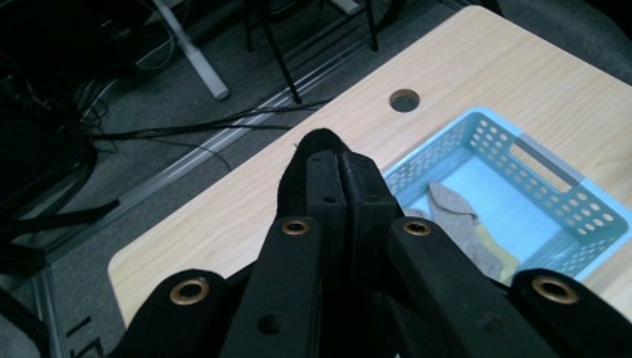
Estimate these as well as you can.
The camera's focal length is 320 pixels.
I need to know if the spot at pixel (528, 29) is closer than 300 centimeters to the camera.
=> Yes.
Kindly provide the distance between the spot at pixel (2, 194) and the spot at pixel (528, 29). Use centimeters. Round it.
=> 225 centimeters.
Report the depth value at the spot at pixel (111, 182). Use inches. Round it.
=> 55 inches.
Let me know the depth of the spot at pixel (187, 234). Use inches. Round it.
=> 20 inches.
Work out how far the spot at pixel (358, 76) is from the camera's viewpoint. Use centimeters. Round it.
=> 139 centimeters.
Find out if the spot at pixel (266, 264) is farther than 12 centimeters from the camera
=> No.
